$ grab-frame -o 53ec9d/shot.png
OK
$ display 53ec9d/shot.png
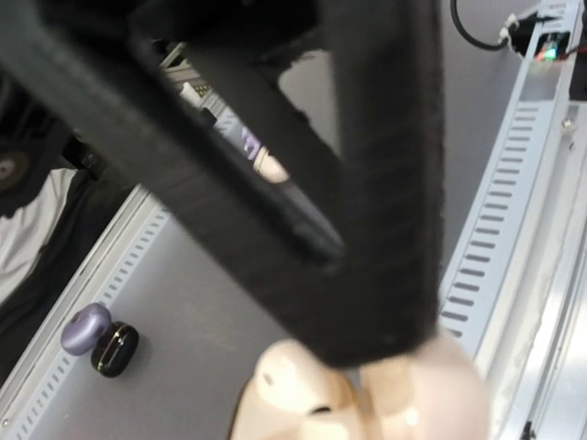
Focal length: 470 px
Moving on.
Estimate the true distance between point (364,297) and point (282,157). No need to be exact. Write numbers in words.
Two inches.

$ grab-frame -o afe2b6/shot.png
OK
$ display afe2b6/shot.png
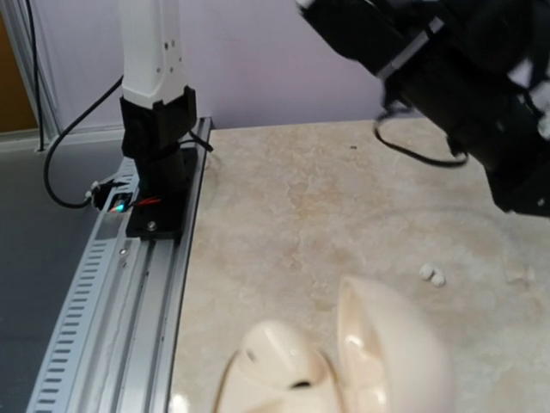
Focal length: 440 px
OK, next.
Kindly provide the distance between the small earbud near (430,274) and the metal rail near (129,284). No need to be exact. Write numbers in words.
Thirteen inches.

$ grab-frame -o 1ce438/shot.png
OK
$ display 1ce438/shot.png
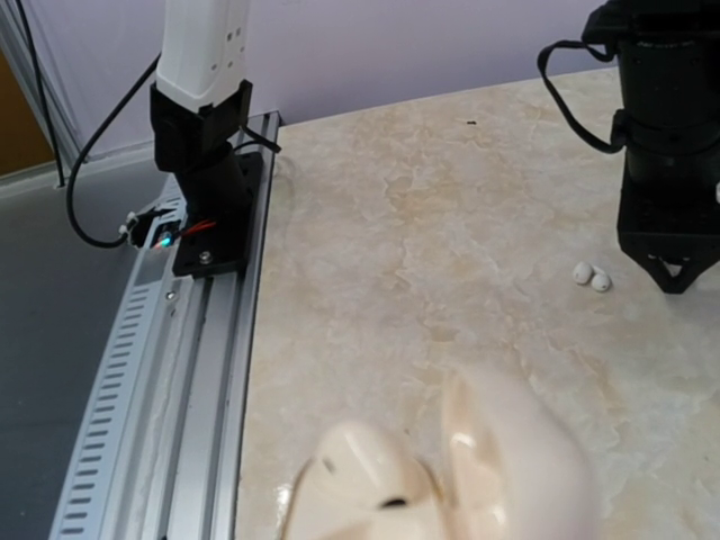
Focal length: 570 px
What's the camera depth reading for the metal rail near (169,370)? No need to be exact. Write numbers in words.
Seventeen inches.

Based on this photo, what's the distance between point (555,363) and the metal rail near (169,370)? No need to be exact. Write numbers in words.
Eleven inches.

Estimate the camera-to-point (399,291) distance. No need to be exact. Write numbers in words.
Seventeen inches.

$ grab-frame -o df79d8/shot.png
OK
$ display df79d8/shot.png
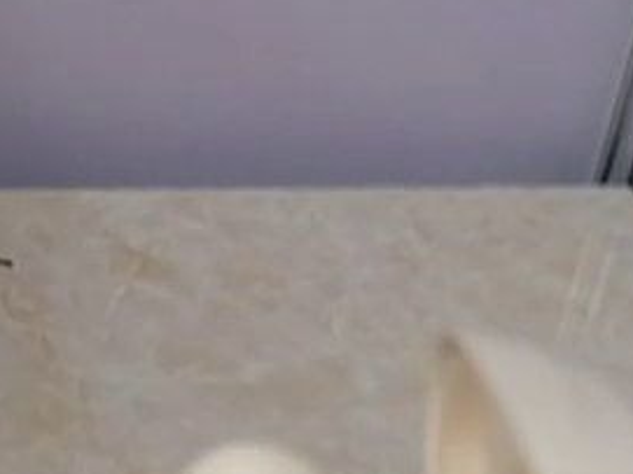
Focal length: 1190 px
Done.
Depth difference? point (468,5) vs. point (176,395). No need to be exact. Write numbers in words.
Eleven inches.

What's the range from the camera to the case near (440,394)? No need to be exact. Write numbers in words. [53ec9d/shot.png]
Three inches.

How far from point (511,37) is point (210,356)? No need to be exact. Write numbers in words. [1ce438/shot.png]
Twenty-one inches.

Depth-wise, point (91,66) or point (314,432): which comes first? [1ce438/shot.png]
Point (314,432).

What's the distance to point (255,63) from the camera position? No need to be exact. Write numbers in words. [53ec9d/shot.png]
Four inches.

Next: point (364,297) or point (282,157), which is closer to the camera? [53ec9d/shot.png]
Point (364,297).

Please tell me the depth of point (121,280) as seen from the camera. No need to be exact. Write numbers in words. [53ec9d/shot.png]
Twenty inches.

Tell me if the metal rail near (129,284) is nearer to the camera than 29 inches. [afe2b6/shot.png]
Yes.

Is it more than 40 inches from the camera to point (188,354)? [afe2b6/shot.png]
No.

